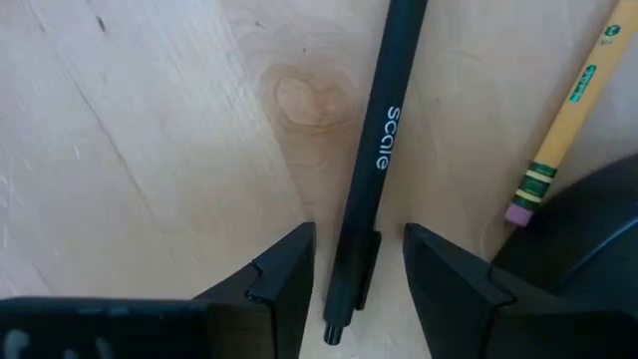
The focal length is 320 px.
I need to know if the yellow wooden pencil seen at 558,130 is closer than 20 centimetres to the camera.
Yep
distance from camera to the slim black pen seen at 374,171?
9.3 centimetres or so.
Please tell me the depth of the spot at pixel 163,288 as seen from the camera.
Somewhere near 10.6 centimetres.
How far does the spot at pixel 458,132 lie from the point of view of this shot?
Looks like 9.5 centimetres.
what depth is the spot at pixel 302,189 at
I'd say 9.8 centimetres.
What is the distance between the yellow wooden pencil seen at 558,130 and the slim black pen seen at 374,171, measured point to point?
That's roughly 5.6 centimetres.
